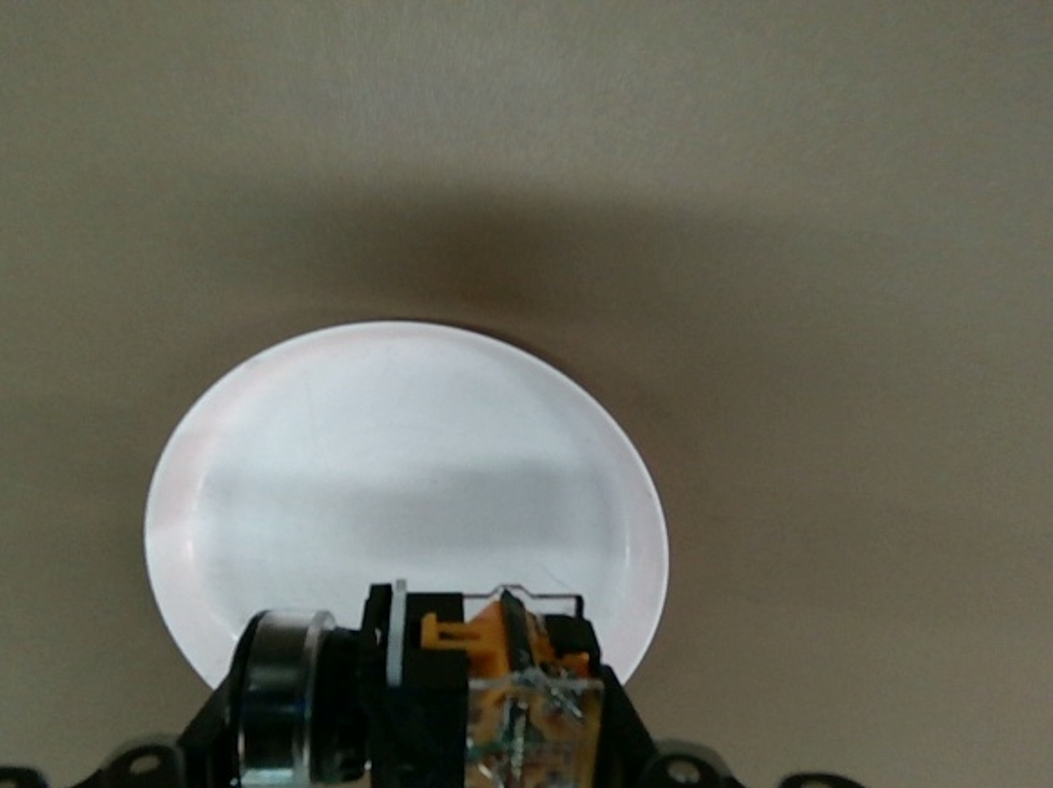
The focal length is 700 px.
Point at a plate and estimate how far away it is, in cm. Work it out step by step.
Pixel: (367, 453)
Endpoints: (147, 506), (656, 499)
Size in the image = √((656 - 147)² + (506 - 499)²) = 509 px
Real size ≈ 17.4 cm
Depth = focal length × real size / size in the image = 700 × 17.4 / 509 = 23.9 cm
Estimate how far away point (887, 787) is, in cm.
29.8
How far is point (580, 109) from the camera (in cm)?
20.8
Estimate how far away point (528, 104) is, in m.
0.208
